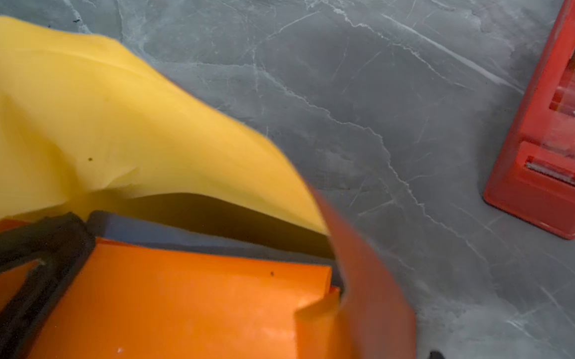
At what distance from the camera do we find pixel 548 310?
172 millimetres

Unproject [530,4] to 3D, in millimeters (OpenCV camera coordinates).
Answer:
(195, -133, 234)

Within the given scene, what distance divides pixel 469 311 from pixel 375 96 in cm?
16.7

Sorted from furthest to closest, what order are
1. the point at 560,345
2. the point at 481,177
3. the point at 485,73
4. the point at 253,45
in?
the point at 253,45 → the point at 485,73 → the point at 481,177 → the point at 560,345

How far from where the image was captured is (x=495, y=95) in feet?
0.74

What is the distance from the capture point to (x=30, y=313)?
13.6cm

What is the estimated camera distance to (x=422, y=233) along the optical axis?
21.9 cm

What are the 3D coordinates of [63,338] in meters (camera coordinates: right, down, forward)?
(-0.076, 0.052, 0.139)

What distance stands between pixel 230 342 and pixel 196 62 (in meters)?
0.30

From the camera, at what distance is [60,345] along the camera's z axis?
5.46 inches

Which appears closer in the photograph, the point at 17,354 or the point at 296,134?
the point at 17,354

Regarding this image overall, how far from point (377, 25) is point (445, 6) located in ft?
0.20

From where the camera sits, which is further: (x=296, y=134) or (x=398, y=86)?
(x=296, y=134)

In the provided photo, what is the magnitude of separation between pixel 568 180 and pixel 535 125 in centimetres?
3.5

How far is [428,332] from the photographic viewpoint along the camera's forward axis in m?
0.20

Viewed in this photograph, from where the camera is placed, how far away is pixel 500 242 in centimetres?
19.5

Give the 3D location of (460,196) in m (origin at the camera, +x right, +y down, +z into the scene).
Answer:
(0.122, 0.011, 0.215)

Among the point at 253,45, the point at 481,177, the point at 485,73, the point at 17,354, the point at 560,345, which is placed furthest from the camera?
the point at 253,45

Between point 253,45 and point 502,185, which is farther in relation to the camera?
point 253,45

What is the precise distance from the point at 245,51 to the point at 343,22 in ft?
0.33

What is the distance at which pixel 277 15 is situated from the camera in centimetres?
34.3

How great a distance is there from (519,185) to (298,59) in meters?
0.22

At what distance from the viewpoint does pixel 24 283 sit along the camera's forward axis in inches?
5.19
